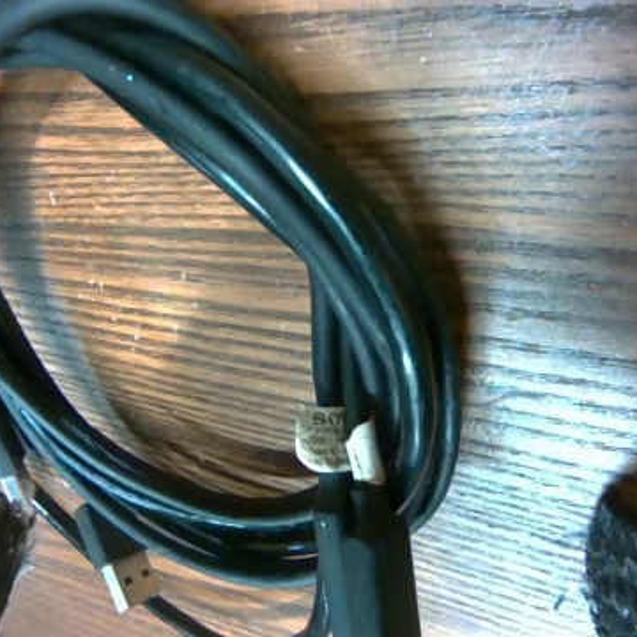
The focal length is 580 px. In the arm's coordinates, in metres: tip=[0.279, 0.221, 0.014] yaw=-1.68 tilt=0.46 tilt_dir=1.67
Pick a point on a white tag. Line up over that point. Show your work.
White tag: pixel (321, 427)
Spot straight below the gripper: (312, 526)
Offset right in the image ≈ -0.003 m
Offset up in the image ≈ 0.012 m
Image right, in the arm's axes = (cos(yaw), sin(yaw)) = (cos(-1.68), sin(-1.68)) = (-0.109, -0.994)
Image up, in the arm's axes = (-sin(yaw), cos(yaw)) = (0.994, -0.109)
Move = offset right × image right + offset up × image up = -0.003 × (-0.109, -0.994) + 0.012 × (0.994, -0.109) = (0.012, 0.002) m
Goal = tip + move = (0.279, 0.221) + (0.012, 0.002) = (0.291, 0.223) m
Length of the move = √(0.012² + 0.002²) = 0.012 m
Already lined up (within 0.02 m)? 0.012 < 0.02, so yes
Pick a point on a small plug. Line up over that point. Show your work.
Small plug: pixel (115, 554)
Spot straight below the gripper: (312, 526)
Offset right in the image ≈ -0.065 m
Offset up in the image ≈ -0.057 m
Image right, in the arm's axes = (cos(yaw), sin(yaw)) = (cos(-1.68), sin(-1.68)) = (-0.109, -0.994)
Image up, in the arm's axes = (-sin(yaw), cos(yaw)) = (0.994, -0.109)
Move = offset right × image right + offset up × image up = -0.065 × (-0.109, -0.994) + (-0.057) × (0.994, -0.109) = (-0.050, 0.071) m
Goal = tip + move = (0.279, 0.221) + (-0.050, 0.071) = (0.229, 0.292) m
Length of the move = √((-0.050)² + 0.071²) = 0.087 m
Already lined up (within 0.02 m)? 0.087 ≥ 0.02, so no
